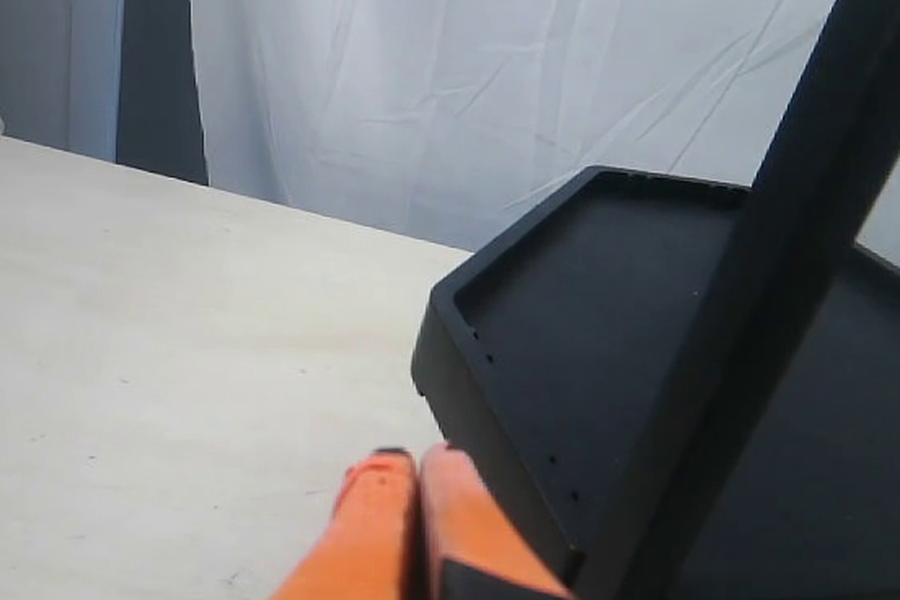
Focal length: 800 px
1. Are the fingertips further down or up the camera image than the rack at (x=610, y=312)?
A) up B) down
B) down
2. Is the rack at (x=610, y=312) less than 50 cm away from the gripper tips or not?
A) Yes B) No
A) Yes
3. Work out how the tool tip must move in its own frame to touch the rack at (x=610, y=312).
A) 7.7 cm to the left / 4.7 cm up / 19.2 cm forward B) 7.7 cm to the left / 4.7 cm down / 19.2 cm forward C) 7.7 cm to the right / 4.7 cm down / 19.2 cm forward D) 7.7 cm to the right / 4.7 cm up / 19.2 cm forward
C) 7.7 cm to the right / 4.7 cm down / 19.2 cm forward
